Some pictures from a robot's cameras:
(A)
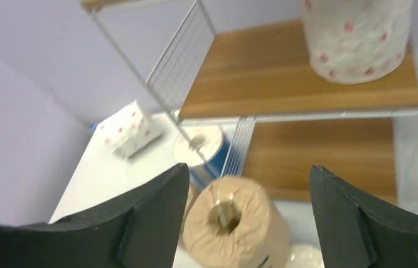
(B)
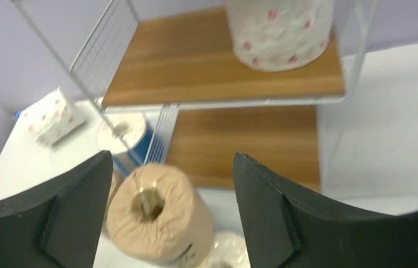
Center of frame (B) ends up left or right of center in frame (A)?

Right.

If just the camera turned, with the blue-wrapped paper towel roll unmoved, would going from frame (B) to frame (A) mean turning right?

No.

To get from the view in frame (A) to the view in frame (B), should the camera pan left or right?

Right.

